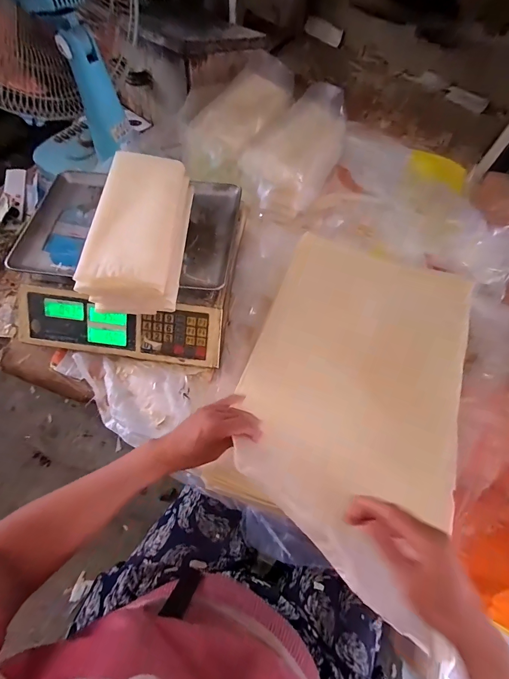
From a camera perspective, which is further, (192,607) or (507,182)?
(507,182)

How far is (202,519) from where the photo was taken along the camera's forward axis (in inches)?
18.95

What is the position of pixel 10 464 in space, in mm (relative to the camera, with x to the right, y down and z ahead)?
(-684, 349, 878)

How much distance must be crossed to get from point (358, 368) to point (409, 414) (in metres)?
0.125

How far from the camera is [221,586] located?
0.423 m

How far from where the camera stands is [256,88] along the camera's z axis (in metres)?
0.690

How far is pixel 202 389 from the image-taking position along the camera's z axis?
0.503 metres

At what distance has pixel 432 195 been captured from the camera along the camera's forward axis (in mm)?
690

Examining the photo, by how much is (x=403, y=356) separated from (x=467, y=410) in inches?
5.48

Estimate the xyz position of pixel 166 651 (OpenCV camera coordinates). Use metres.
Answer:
(-0.072, 0.256, 0.258)

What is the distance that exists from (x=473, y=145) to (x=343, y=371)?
0.736 m

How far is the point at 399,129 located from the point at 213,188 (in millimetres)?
652

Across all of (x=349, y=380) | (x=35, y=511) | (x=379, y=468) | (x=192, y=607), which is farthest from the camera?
(x=349, y=380)

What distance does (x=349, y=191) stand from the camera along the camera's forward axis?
0.705m

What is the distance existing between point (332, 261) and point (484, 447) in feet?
1.356

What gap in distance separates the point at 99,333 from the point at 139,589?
1.221 feet

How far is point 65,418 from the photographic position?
0.938m

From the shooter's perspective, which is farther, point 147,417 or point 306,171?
point 306,171

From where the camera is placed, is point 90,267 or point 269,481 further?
point 269,481

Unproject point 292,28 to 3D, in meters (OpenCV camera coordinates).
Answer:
(0.127, -1.052, 1.063)

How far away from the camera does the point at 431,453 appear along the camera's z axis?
53.7 cm

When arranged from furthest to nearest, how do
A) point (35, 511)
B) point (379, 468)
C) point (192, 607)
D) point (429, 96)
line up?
point (429, 96) > point (379, 468) > point (192, 607) > point (35, 511)

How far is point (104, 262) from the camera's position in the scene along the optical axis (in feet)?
1.311
